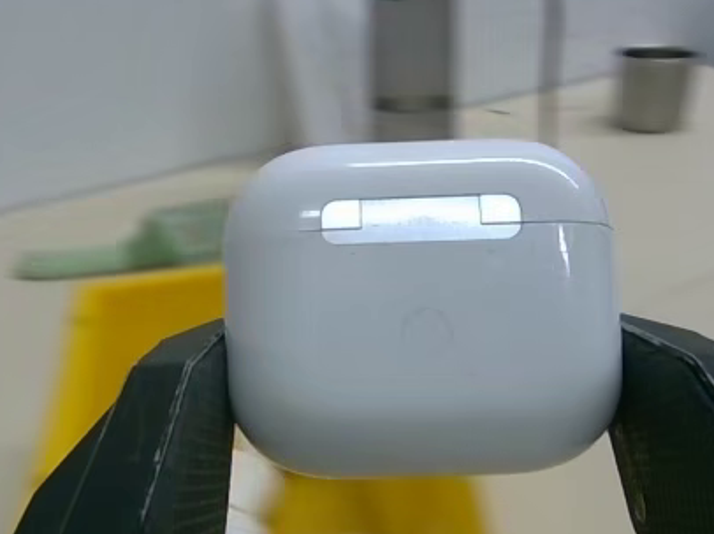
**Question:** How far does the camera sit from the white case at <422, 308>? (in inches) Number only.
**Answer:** 3.5

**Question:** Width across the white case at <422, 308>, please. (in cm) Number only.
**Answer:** 5.2

